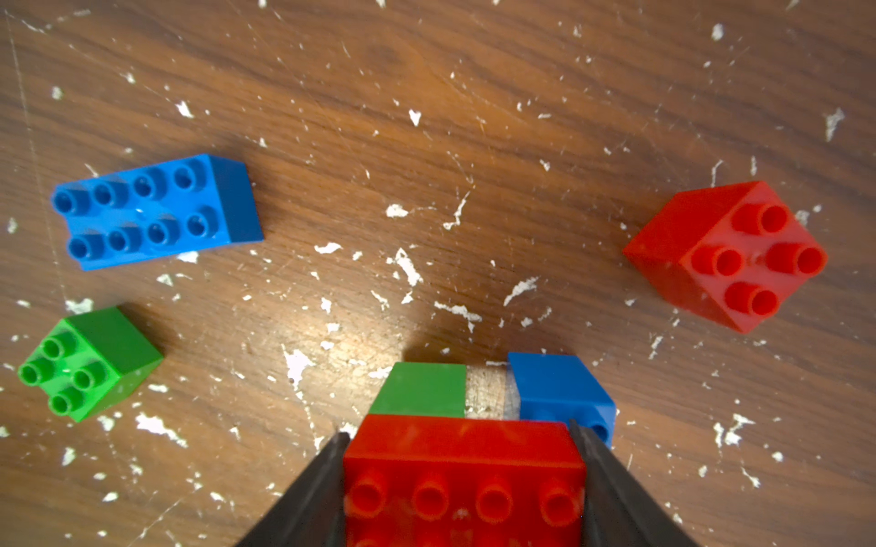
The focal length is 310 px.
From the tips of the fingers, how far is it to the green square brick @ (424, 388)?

24 mm.

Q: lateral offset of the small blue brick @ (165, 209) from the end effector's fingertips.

110 mm to the left.

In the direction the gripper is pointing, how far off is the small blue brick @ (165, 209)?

51 mm.

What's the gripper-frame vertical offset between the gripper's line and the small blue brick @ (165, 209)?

57 mm up.

